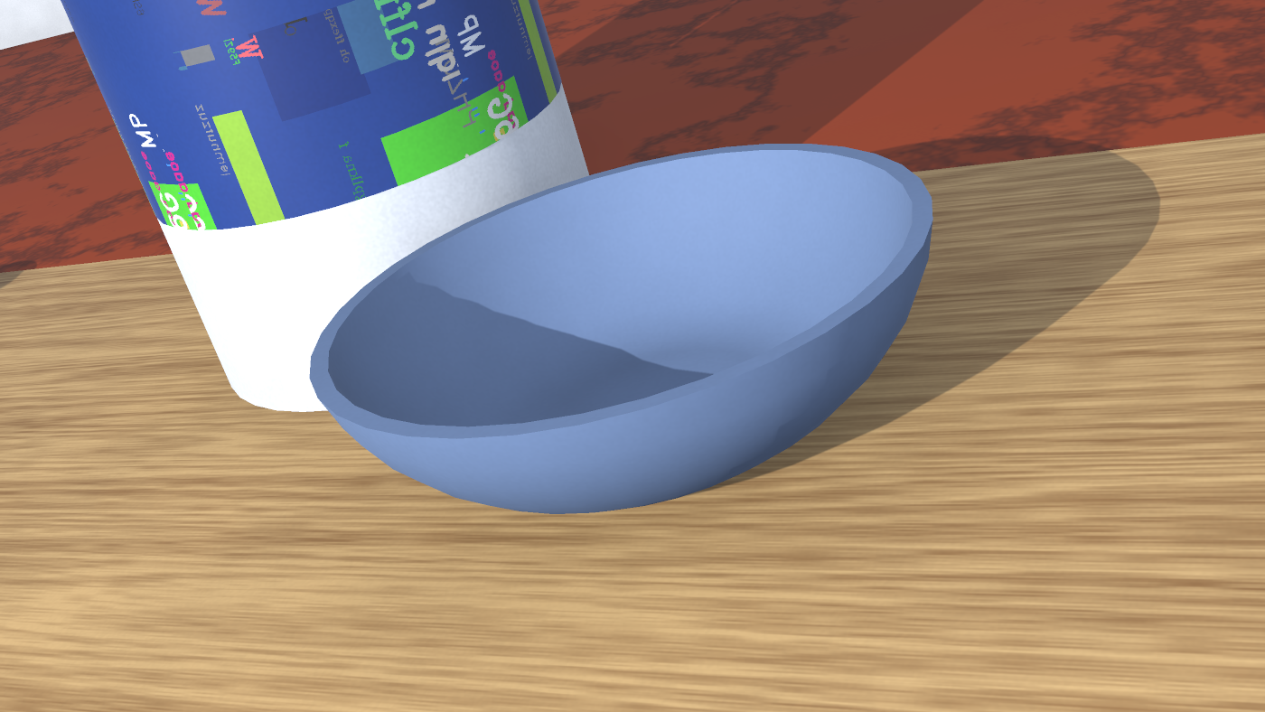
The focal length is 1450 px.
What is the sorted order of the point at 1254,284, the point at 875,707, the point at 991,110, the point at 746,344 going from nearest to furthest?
the point at 875,707 < the point at 1254,284 < the point at 746,344 < the point at 991,110

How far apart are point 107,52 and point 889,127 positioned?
17.8 centimetres

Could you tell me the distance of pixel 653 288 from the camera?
26.9cm

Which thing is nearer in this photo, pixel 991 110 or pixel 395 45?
pixel 395 45

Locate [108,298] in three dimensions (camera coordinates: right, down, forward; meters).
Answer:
(-0.141, -0.015, 0.390)

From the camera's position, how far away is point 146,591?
23.9 centimetres

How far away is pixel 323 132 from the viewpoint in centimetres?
25.8

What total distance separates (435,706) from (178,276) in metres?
0.232

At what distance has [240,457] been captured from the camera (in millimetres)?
276

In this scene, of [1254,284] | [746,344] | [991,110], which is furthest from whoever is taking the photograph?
[991,110]

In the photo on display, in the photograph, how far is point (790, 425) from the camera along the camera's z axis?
0.198m

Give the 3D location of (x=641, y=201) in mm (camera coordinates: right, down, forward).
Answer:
(2, -29, 272)

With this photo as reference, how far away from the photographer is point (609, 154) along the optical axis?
0.388m

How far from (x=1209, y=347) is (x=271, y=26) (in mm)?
162

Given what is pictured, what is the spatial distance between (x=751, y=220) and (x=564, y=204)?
0.117ft

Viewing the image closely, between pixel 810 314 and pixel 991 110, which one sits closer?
pixel 810 314

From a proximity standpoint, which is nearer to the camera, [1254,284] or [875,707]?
[875,707]

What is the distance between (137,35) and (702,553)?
0.453 feet

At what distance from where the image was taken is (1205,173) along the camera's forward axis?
273mm

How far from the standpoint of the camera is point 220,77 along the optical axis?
25.4cm

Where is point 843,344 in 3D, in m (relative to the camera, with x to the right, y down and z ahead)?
(0.028, -0.002, 0.193)

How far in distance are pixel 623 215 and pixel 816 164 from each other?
0.040m

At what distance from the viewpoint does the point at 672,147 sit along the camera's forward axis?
1.244 ft
